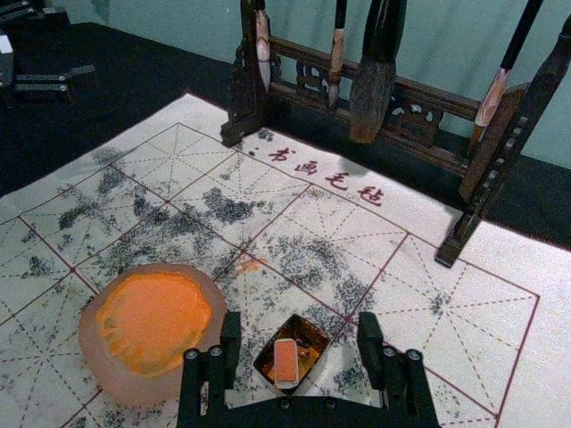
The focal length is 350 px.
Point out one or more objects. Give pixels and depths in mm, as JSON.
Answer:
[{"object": "small rectangular block", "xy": [285, 362], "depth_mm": 158}]

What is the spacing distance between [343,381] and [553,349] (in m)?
0.14

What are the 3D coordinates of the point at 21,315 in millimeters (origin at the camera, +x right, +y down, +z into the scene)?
(-195, 75, 259)

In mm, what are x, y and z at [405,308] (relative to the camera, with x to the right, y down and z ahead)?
(87, 67, 249)

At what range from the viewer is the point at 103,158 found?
0.39 metres

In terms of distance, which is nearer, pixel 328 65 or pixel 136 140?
pixel 328 65

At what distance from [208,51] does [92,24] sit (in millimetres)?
322

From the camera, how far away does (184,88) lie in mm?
488

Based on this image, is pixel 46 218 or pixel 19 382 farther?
pixel 46 218

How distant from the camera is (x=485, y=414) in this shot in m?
0.20

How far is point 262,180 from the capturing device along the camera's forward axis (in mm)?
351

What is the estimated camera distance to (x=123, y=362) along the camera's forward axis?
218 millimetres

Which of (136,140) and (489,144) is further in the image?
(136,140)

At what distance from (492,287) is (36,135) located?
1.663ft

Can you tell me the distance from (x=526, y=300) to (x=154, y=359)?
10.16 inches

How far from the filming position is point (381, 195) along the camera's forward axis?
32.5 centimetres

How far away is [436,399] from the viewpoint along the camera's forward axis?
209 millimetres

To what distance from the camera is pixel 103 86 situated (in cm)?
50.7
